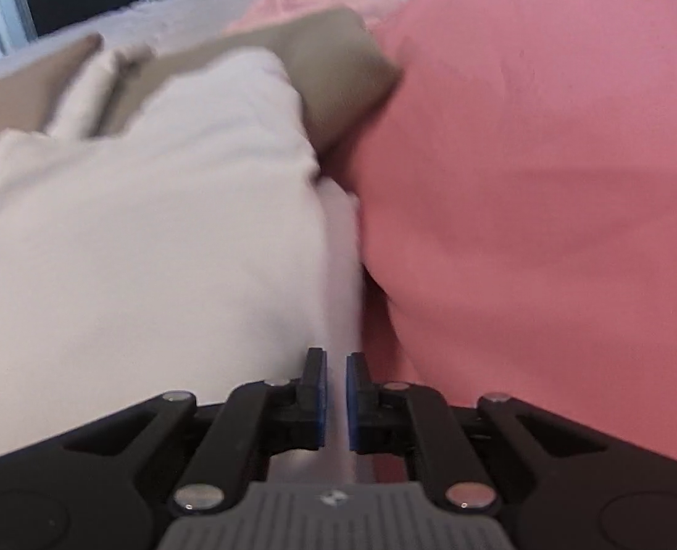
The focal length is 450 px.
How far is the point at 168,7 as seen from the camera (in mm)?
1010

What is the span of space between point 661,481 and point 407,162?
0.195 metres

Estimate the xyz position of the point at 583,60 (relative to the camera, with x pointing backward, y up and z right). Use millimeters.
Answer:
(-150, 84, 98)

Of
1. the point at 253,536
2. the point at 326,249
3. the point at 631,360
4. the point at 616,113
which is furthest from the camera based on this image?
the point at 326,249

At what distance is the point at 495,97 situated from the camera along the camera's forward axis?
18.7 centimetres

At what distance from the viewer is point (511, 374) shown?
147 mm

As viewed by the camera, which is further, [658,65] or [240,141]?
[240,141]

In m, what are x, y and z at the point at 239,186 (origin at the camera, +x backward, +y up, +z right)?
(-0.197, 0.039, -0.043)

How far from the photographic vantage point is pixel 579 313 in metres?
0.129

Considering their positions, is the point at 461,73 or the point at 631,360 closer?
the point at 631,360

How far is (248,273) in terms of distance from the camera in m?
0.164

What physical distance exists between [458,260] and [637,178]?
0.264ft

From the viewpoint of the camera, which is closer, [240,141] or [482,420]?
[482,420]

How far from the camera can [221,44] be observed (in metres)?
0.398

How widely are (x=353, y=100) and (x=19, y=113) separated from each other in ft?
0.941

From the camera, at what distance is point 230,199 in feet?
0.625

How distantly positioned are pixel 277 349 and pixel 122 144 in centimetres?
17.0

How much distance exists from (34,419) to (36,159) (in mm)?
213

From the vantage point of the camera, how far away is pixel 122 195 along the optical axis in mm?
206

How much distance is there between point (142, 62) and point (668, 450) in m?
0.557

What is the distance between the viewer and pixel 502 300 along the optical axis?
6.24 inches

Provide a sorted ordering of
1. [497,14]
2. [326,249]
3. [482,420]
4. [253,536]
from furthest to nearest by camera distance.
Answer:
[497,14] → [326,249] → [482,420] → [253,536]

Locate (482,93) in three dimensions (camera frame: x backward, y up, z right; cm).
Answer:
(-19.4, 8.3, 6.7)
